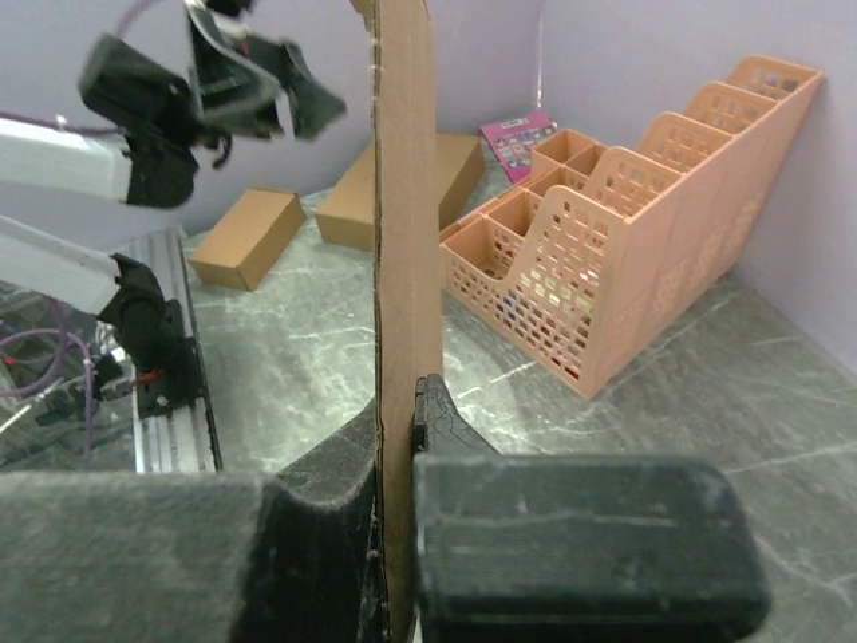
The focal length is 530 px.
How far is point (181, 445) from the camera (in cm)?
63.9
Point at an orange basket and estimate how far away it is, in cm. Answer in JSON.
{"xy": [587, 257], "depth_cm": 48.5}
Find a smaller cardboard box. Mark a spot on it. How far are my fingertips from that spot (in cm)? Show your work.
Where the fingertips would meet: at (427, 377), depth ≈ 14.9 cm
Smaller cardboard box: at (248, 240), depth ≈ 80.2 cm
Forward = object depth - fingertip depth = 80.2 - 14.9 = 65.3 cm
Right of the fingertips ≈ -28.7 cm
Down from the fingertips ≈ -13.5 cm
Distance = sqrt(forward^2 + right^2 + down^2) = sqrt(65.3^2 + (-28.7)^2 + (-13.5)^2) = 72.6 cm
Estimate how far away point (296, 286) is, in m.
0.801
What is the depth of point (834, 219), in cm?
58.0
